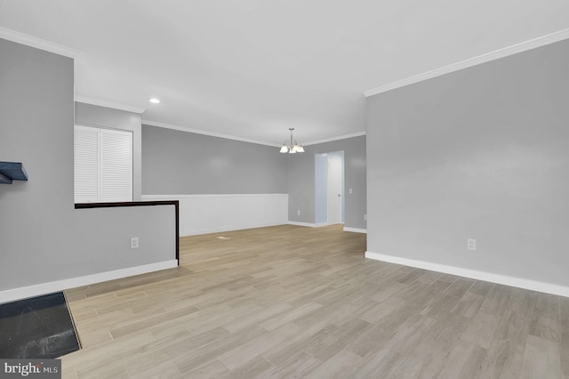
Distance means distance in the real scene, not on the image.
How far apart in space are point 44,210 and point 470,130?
470cm

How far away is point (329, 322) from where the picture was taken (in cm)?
199

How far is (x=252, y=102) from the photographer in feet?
14.5

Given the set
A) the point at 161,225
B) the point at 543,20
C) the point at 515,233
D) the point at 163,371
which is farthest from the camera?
the point at 161,225

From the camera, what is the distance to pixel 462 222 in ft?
10.1

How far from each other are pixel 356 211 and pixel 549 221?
4.20 meters

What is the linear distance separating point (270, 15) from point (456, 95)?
238 cm

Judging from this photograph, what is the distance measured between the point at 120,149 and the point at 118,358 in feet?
12.9

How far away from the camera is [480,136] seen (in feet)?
9.73

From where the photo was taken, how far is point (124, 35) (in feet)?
8.25

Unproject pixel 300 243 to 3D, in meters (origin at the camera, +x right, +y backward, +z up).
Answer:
(0.32, -5.12, -1.06)

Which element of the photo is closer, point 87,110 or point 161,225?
point 161,225

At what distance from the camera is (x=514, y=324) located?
1981mm

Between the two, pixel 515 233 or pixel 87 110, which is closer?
pixel 515 233

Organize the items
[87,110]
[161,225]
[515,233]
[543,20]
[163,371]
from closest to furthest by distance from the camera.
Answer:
[163,371] < [543,20] < [515,233] < [161,225] < [87,110]

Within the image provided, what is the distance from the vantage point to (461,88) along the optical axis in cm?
309

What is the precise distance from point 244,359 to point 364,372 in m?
0.69

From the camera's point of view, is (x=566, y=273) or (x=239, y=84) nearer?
(x=566, y=273)

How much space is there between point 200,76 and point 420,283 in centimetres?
365

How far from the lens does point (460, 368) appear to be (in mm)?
1480

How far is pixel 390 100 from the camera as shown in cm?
371

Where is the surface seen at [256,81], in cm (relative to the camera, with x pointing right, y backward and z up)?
(-38, -358, 148)

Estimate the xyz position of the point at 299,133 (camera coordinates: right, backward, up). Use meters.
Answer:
(0.38, -6.67, 1.44)
